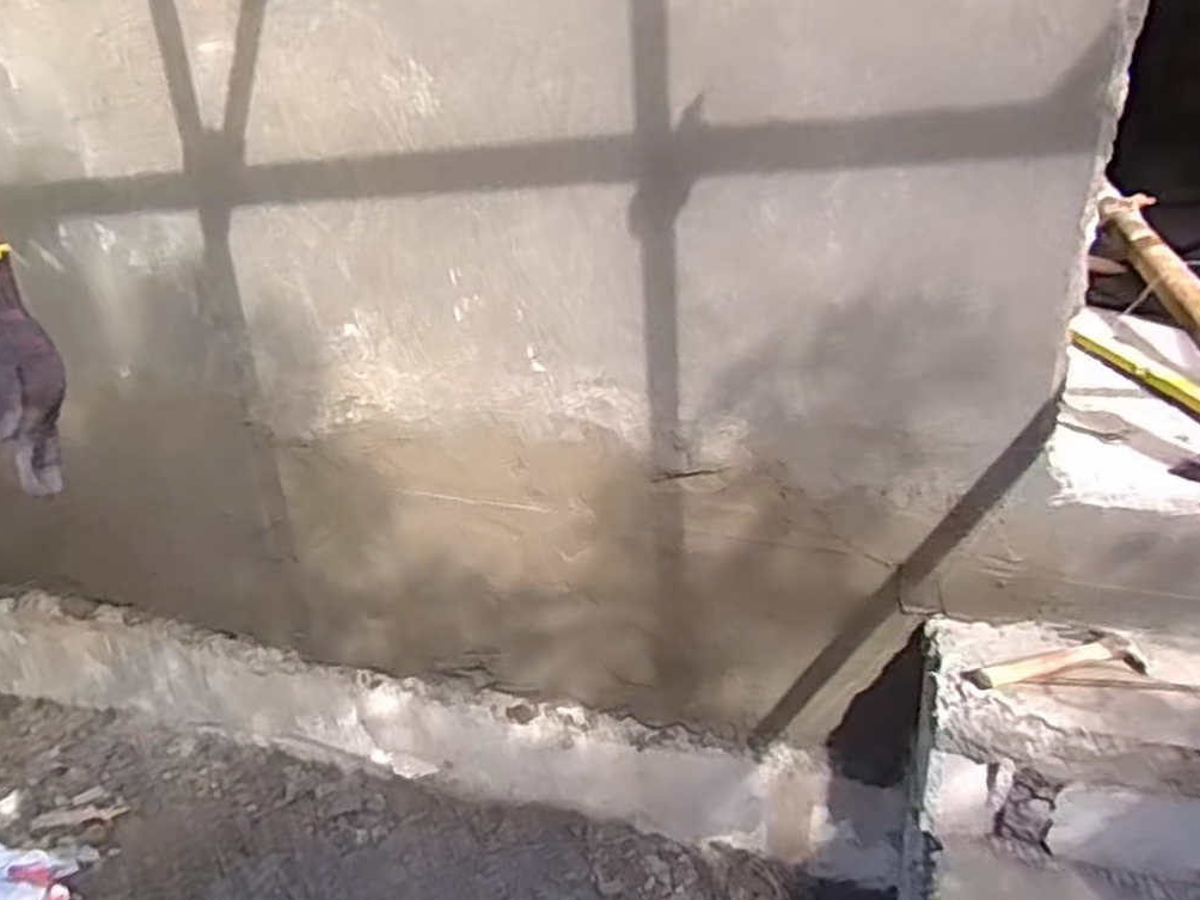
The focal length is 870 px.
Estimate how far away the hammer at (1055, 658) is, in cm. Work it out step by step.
Edges: (963, 674), (1144, 656)
True span across the view ≈ 28.2 cm
Span in pixels = √((1144 − 963)² + (674 − 656)²) = 182 px
Depth = focal length × true span ÷ span in pixels = 870 × 28.2 ÷ 182 = 134.8 cm
